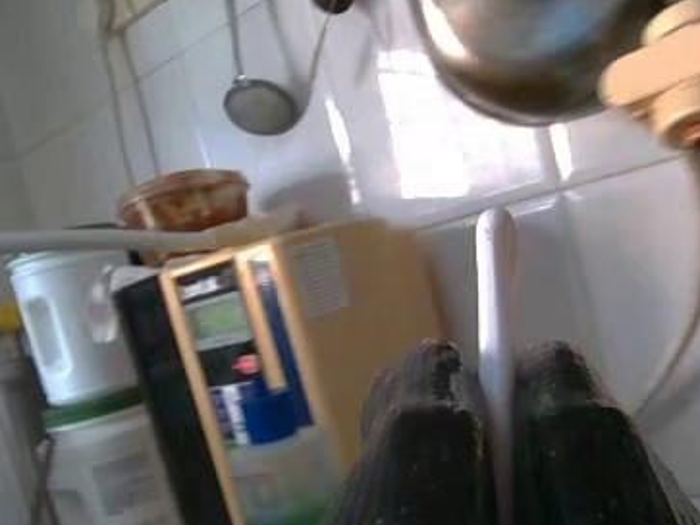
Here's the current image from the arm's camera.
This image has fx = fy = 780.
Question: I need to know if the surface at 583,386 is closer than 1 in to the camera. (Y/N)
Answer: N

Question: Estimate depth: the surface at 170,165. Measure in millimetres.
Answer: 855 mm

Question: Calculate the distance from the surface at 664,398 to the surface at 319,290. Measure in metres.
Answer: 0.253 m

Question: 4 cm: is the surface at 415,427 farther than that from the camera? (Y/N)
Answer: Y

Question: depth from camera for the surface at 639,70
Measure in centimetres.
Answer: 30.2 cm

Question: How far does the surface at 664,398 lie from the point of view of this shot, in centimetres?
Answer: 52.2 cm

